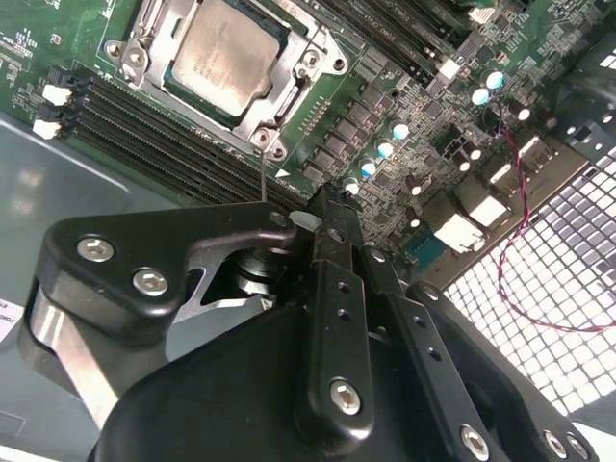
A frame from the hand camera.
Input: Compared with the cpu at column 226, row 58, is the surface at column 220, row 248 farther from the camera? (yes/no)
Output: no
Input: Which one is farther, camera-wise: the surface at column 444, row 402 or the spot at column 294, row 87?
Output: the spot at column 294, row 87
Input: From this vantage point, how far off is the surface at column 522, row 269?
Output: 179 millimeters
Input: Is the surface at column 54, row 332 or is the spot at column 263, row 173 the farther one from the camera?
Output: the spot at column 263, row 173
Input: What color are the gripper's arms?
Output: mostly black
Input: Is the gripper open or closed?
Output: it looks closed or nearly closed
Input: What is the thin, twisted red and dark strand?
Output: a wire
